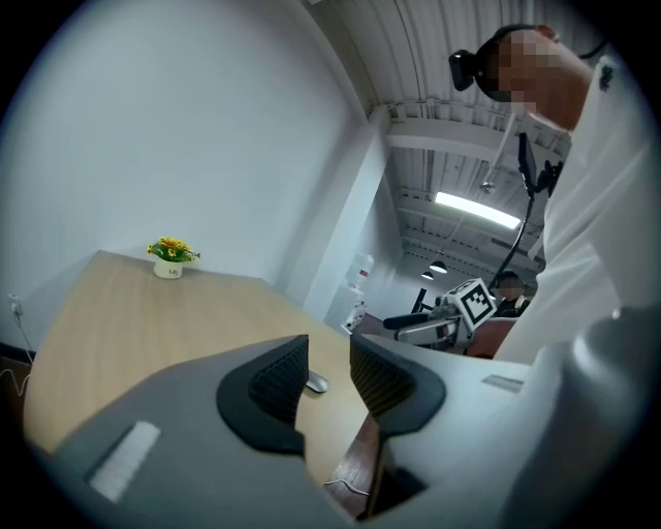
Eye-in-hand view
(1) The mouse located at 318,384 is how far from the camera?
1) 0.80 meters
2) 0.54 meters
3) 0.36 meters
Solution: 3
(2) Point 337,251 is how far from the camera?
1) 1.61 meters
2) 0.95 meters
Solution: 1
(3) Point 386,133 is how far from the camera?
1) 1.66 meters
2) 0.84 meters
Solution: 1
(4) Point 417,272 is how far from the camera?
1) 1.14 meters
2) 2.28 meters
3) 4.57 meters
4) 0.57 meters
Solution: 3
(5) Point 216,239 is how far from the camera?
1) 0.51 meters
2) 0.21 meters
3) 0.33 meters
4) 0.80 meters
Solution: 4
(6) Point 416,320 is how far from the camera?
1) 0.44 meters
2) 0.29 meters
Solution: 2
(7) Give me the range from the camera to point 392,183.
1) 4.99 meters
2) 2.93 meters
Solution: 2
